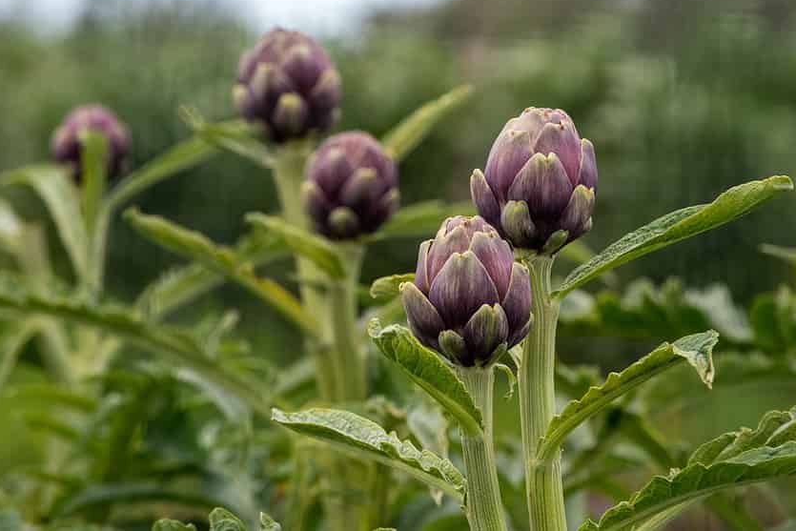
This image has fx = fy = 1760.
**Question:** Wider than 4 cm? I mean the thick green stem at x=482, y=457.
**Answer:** Nope

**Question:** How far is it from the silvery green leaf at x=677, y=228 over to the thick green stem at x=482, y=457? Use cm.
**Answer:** 17.8 cm

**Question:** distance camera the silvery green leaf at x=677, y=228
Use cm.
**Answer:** 99.6 cm

